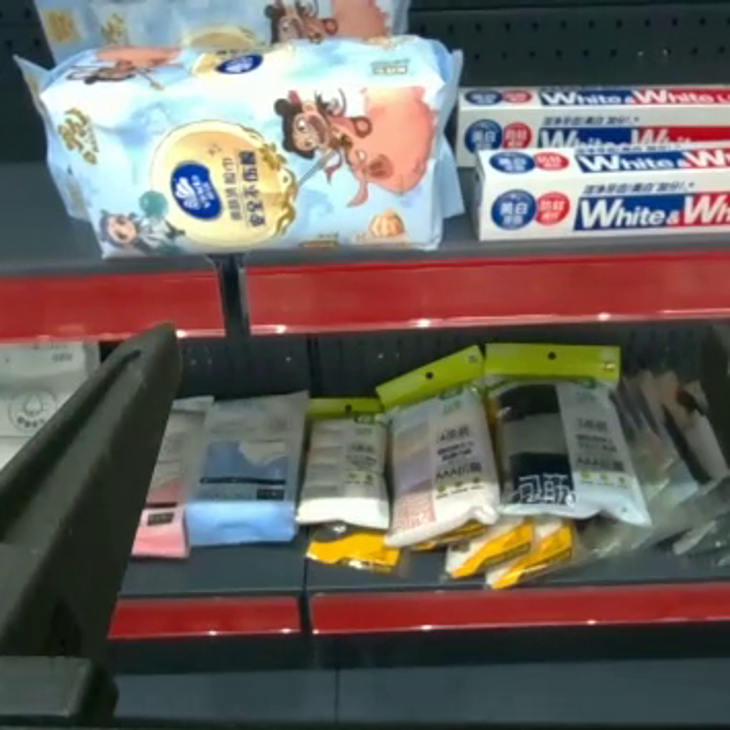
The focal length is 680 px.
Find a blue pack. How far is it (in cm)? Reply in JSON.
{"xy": [272, 147], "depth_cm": 35.7}
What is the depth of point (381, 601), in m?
0.713
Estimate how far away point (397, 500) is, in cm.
73.8
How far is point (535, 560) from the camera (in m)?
0.677
